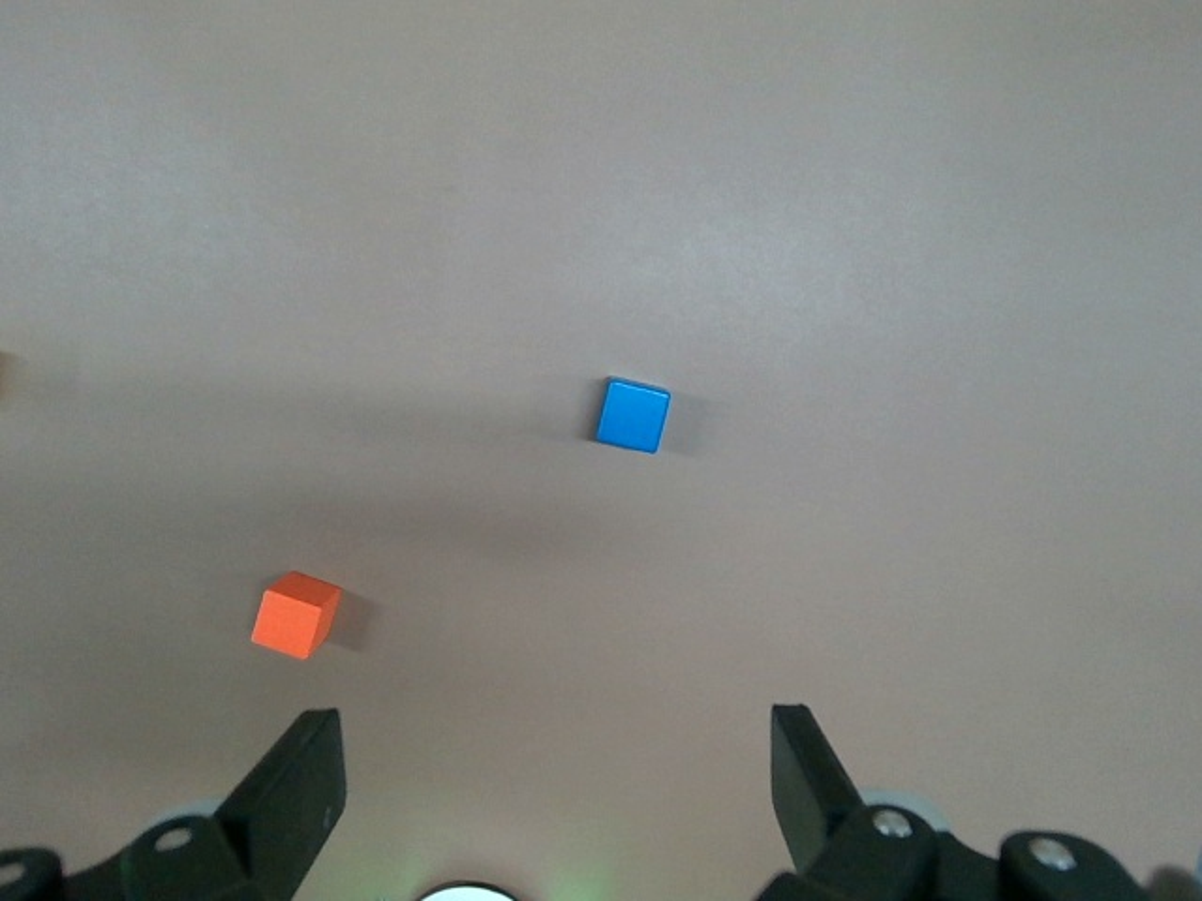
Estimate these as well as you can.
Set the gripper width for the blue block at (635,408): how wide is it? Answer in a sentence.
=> To fit around the blue block at (635,408), the fingers should spread 49 mm.
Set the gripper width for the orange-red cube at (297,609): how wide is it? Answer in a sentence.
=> To fit around the orange-red cube at (297,609), the fingers should spread 58 mm.
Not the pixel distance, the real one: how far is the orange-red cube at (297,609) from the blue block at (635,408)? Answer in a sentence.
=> The actual distance between the orange-red cube at (297,609) and the blue block at (635,408) is close to 327 mm.
